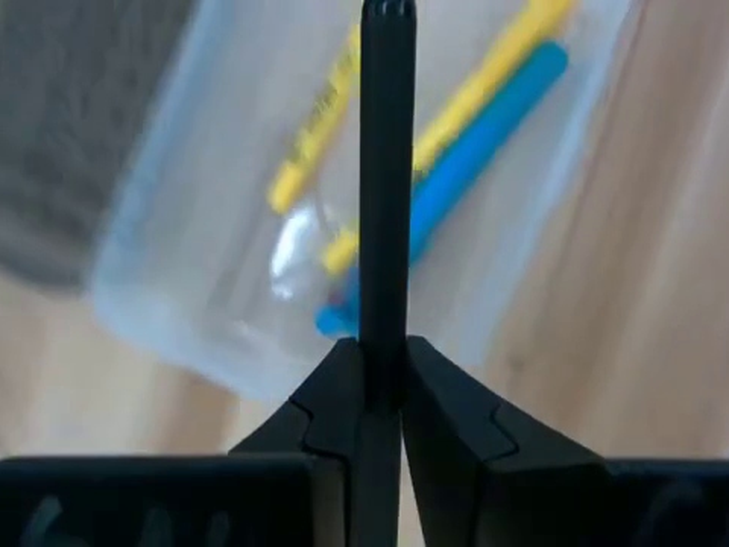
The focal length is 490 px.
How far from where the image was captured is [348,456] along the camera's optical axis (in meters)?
0.062

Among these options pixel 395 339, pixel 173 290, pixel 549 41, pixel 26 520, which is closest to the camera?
pixel 26 520

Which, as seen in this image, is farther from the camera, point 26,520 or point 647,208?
point 647,208

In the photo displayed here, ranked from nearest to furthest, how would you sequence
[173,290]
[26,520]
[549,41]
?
[26,520], [549,41], [173,290]

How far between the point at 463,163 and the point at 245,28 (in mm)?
108

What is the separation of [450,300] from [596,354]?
0.057 metres

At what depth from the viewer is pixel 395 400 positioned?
0.099 m

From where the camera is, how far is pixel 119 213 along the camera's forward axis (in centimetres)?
20.6

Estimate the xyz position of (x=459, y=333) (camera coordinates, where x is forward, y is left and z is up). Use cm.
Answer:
(19.1, -3.6, -2.3)

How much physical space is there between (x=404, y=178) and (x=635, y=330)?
13.8 cm

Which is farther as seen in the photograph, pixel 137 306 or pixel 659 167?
pixel 137 306

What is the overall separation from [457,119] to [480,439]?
0.142 m

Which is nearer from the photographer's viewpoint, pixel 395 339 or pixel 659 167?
pixel 395 339

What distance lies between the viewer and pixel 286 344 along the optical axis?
0.651ft

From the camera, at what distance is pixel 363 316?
0.313 ft

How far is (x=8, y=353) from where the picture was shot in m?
0.214

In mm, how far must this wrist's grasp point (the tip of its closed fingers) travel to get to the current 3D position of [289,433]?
48

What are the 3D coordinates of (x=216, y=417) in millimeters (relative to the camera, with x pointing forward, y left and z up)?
(202, 62, -60)

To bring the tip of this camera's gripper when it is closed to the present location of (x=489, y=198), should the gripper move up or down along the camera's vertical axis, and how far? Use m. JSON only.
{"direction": "up", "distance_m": 0.049}

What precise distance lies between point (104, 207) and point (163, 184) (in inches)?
1.14

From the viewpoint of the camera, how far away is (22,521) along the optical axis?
0.034m

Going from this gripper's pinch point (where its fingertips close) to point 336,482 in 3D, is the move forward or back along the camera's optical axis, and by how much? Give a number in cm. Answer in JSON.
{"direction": "back", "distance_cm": 5.6}

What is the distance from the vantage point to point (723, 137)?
0.602ft

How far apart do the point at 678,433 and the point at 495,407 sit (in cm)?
14.9

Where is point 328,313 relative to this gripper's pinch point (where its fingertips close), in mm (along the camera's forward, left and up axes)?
(76, 18, 5)

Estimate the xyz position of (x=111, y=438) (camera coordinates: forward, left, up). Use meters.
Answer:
(0.207, 0.110, -0.072)

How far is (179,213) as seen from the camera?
20.3 centimetres
